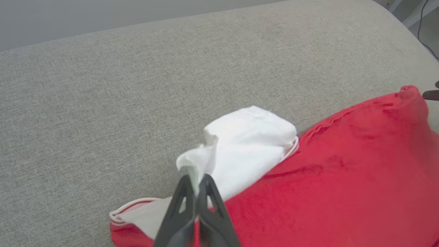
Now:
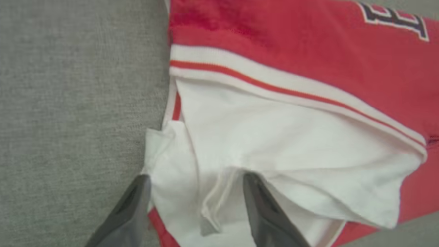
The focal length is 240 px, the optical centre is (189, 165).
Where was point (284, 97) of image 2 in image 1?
out of view
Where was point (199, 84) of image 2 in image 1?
out of view
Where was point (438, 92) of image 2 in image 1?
out of view
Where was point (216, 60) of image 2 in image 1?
out of view
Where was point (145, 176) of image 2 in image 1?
moved
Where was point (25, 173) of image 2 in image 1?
out of view
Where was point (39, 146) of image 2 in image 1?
out of view
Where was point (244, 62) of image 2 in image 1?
out of view
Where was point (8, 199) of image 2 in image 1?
out of view
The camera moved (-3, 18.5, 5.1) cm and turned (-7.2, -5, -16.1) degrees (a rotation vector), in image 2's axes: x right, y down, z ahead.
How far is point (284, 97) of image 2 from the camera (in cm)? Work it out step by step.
Match in image 1: out of view, so can't triangulate
Depth by eye ≈ 13.6 cm
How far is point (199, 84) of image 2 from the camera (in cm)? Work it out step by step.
Match in image 1: out of view, so can't triangulate
Depth by eye ≈ 12.9 cm
